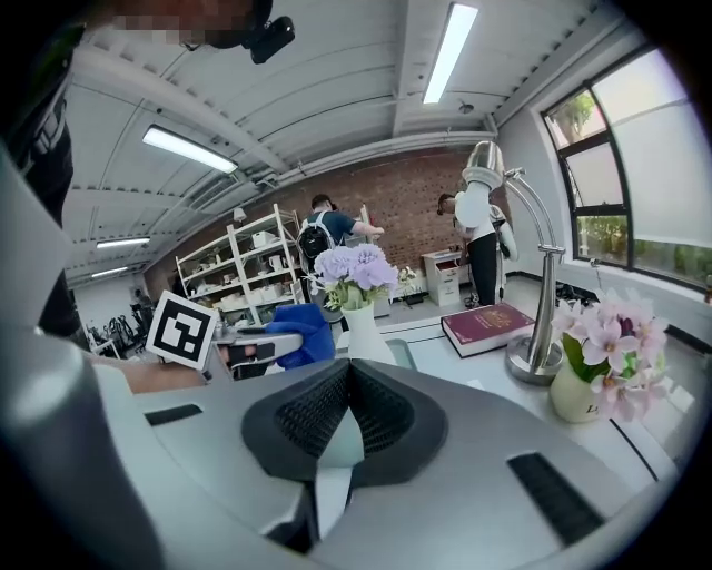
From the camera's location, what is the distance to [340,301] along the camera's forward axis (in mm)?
263

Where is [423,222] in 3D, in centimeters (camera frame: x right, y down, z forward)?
(112.0, -97.9, 257.0)

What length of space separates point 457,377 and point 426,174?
3058 mm

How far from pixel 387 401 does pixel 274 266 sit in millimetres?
3051

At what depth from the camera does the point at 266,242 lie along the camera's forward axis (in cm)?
248.8

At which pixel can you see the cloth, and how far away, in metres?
(316,340), 0.259 metres

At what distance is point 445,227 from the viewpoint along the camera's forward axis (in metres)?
2.535

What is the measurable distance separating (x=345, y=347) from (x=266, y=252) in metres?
2.824

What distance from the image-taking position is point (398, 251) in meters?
2.708

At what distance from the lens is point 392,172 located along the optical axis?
8.117ft

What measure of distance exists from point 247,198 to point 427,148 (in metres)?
3.456

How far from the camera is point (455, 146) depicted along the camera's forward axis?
221.1 cm

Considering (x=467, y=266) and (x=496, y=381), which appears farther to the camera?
(x=467, y=266)

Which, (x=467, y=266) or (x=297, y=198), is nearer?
(x=467, y=266)

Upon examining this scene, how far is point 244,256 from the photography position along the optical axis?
2.519 meters

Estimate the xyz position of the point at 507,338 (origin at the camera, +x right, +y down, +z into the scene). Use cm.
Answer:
(37.9, 14.2, 32.1)

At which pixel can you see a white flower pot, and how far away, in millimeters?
(363,331), 285 millimeters

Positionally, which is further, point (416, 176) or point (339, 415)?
point (416, 176)

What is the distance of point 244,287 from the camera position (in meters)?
2.615
